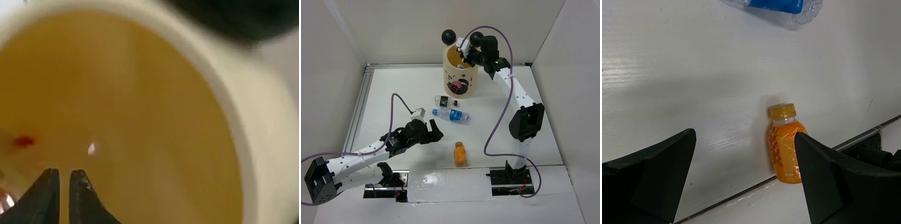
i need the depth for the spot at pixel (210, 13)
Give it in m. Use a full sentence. The spot at pixel (210, 13) sits 0.166 metres from the camera.
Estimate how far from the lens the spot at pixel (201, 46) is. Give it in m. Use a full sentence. Seen from the camera, the spot at pixel (201, 46) lies at a depth of 0.165 metres.
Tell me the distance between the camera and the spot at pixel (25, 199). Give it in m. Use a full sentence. The camera sees the spot at pixel (25, 199) at a depth of 0.107 metres.
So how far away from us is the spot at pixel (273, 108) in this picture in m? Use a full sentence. The range from the camera to the spot at pixel (273, 108) is 0.176 metres.
